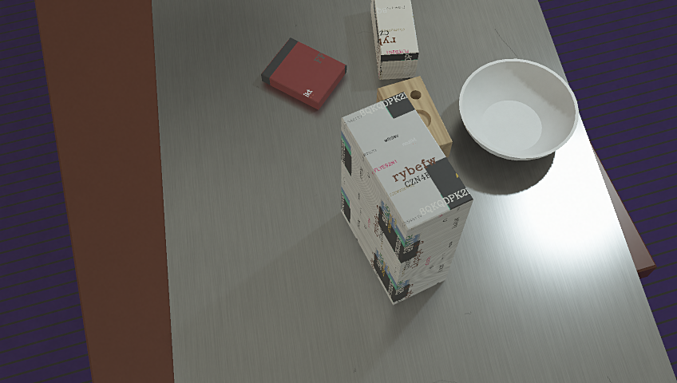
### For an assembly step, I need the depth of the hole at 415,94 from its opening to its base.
~0.4 inches

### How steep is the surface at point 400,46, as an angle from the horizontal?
~0°

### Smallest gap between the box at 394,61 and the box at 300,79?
~1.3 inches

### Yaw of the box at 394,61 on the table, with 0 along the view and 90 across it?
~4°

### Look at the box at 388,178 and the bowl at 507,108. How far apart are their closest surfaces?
~3.3 inches

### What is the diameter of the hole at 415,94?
~0.4 inches

